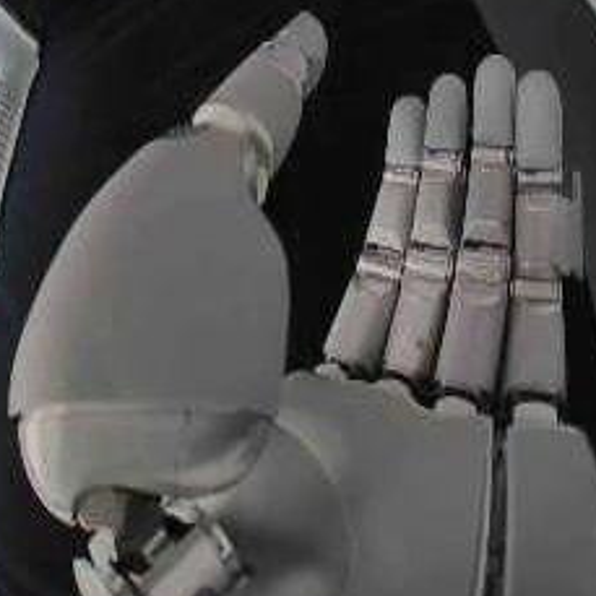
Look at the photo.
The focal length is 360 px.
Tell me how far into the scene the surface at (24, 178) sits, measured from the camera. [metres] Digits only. 1.349
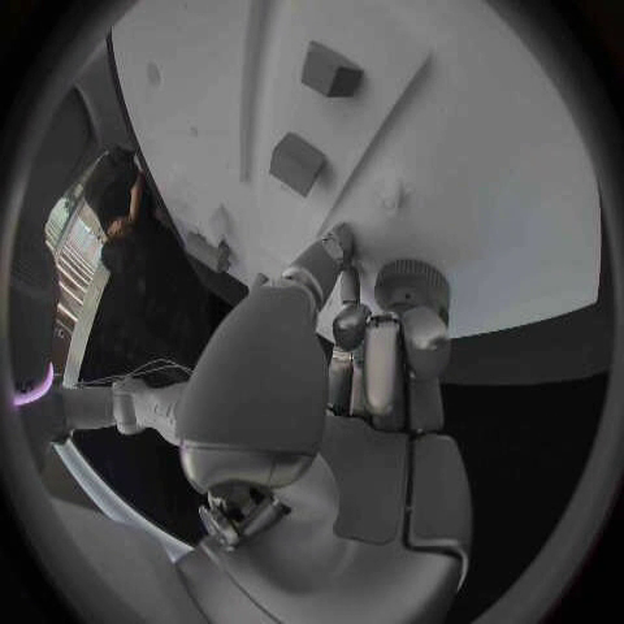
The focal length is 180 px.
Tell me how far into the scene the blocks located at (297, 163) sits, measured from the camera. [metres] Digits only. 0.067
